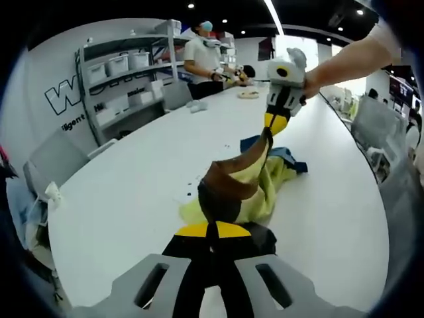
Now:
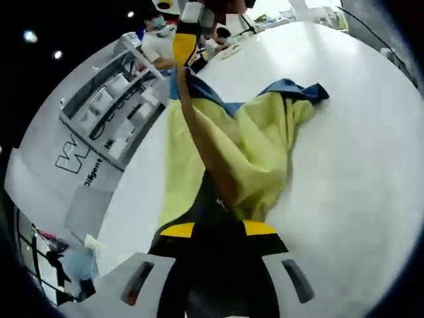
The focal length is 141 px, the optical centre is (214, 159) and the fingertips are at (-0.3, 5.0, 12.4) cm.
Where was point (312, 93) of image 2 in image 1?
[299, 166]
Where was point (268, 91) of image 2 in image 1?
[278, 155]
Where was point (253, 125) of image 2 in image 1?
[267, 172]
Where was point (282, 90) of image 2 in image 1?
[284, 158]
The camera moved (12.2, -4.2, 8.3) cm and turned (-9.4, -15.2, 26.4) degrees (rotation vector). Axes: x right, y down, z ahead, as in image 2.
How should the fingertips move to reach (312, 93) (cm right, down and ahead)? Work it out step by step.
In image 1: (299, 166)
Lens distortion: too large to triangulate
Depth ≈ 16.5 cm
Right of the camera ≈ 15.4 cm
Down from the camera ≈ -10.3 cm
From the fingertips = (right, down, depth) - fingertips = (15.4, -10.3, 16.5) - (-0.3, 5.0, 12.4) = (15.7, -15.3, 4.1) cm
Between the fingers? no
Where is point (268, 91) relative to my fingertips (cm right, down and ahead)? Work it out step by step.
In image 1: (278, 155)
Lens distortion: large, but it mostly cancels out here
Without the rotation = (278, 155) rotated by (9.4, 15.2, -26.4) degrees = (316, 85)
Disparity in x = 316 - 268 = 48 px
Pixels from centre = 316 - 214 = 102 px
Depth = (focal length · move right - pixels from centre · move ahead) / disparity = (141 · 12.2 - 102 · 8.3) / 48 = (1720.2 - 846.6) / 48 = 873.6 / 48 = 18.2 cm
Right of the camera ≈ 8.1 cm
Down from the camera ≈ -10.1 cm
From the fingertips = (right, down, depth) - fingertips = (8.1, -10.1, 18.2) - (-0.3, 5.0, 12.4) = (8.4, -15.1, 5.8) cm
Between the fingers? no
